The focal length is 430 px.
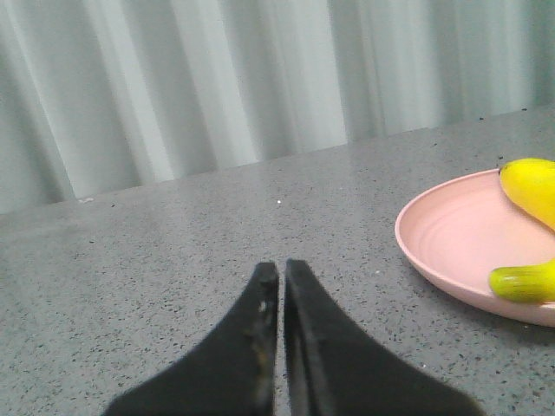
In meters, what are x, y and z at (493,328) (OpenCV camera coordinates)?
(0.119, 0.076, 0.238)

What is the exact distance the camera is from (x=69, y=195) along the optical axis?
731mm

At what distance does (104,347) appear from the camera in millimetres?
301

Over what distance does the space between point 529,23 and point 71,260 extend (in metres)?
0.676

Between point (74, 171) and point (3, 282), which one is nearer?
point (3, 282)

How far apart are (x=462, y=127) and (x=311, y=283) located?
60.7 cm

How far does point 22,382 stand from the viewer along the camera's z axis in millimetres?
282

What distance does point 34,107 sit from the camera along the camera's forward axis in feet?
2.240

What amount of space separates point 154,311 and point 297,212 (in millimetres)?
186

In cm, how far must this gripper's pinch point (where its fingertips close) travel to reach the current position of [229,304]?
21.0

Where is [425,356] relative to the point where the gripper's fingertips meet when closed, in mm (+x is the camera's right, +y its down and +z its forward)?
(79, 55, 112)

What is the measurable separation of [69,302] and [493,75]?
637 millimetres

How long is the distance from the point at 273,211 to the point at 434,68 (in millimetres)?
356

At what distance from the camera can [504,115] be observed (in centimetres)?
64.6

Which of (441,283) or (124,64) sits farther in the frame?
(124,64)

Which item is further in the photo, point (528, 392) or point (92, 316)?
point (92, 316)

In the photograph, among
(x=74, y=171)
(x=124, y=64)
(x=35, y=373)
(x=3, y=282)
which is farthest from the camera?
(x=74, y=171)

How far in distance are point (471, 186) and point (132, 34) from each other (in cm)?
51.6

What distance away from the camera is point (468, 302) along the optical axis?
241 millimetres

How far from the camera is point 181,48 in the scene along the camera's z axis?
0.663 meters

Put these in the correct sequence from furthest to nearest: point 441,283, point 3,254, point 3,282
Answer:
point 3,254 > point 3,282 > point 441,283

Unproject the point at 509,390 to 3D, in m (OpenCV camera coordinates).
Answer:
(0.107, 0.092, 0.199)

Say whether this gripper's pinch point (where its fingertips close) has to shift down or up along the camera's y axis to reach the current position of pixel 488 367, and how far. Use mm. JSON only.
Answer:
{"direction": "down", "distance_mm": 54}

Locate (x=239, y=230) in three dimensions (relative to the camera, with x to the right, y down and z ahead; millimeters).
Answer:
(-40, 42, 443)

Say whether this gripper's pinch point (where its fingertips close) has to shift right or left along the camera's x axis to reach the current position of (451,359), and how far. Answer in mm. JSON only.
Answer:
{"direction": "right", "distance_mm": 90}

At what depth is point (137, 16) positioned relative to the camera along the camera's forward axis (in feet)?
2.077

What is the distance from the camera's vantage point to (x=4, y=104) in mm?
677
